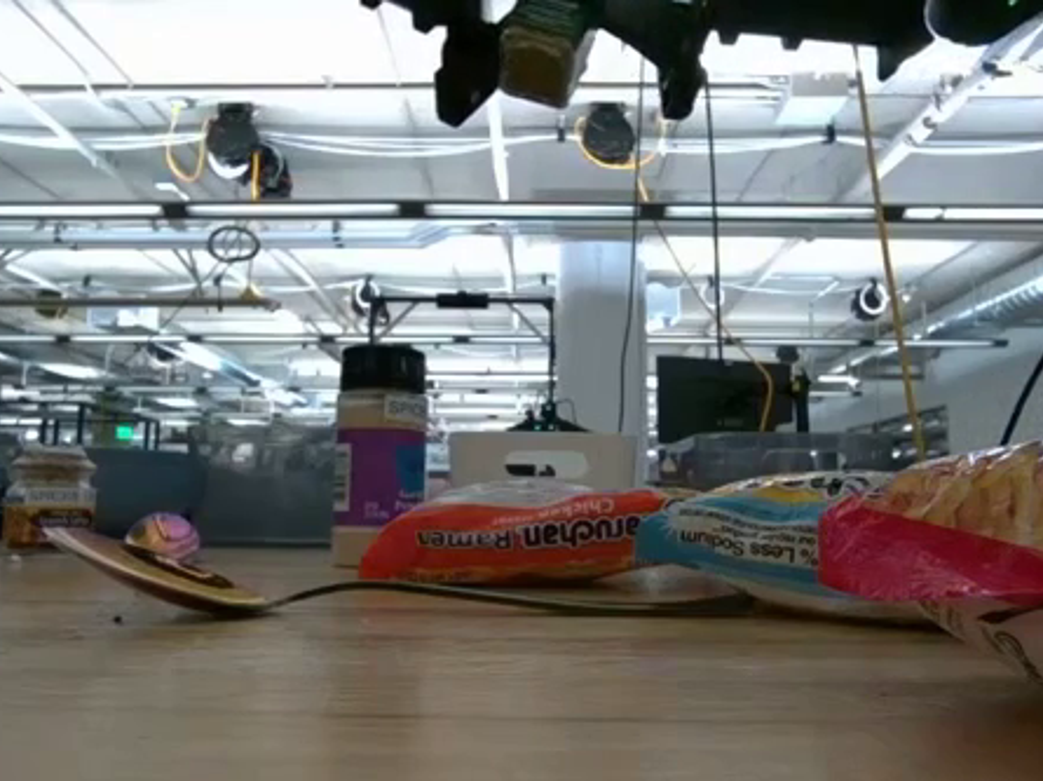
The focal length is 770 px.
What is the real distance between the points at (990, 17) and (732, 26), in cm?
15.0
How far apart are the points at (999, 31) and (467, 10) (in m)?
0.328
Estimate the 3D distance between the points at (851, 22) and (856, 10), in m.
0.007
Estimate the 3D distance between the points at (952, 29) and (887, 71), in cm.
4.4
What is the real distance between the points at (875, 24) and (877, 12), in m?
0.008
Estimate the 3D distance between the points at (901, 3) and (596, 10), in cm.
18.3
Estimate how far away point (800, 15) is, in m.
0.464
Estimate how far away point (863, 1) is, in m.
0.459
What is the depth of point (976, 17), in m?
0.458
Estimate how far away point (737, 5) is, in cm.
45.9
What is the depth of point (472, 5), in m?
0.469
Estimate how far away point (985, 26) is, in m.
0.465
